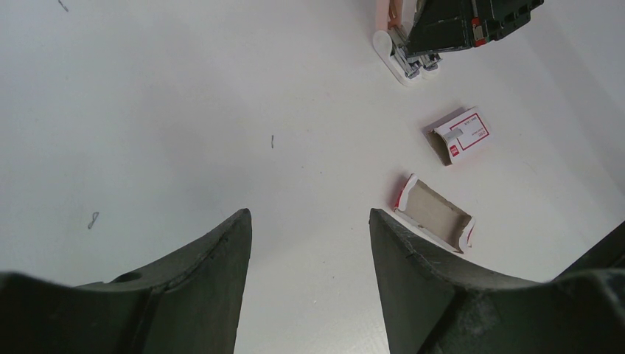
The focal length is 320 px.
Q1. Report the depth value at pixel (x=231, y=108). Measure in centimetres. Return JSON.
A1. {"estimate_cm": 27.6}

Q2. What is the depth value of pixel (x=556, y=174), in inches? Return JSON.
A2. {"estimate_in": 13.9}

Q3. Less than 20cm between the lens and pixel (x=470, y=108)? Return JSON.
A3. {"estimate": false}

